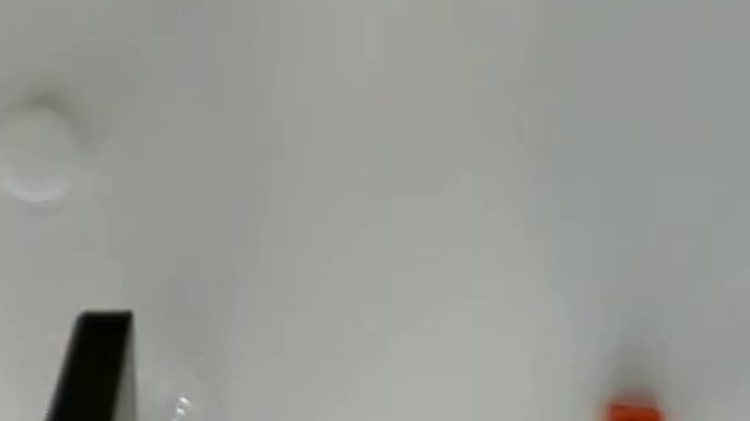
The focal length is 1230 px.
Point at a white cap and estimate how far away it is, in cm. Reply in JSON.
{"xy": [35, 154], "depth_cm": 39.3}
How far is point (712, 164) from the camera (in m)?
0.368
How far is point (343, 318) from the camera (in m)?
0.391
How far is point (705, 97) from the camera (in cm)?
36.5
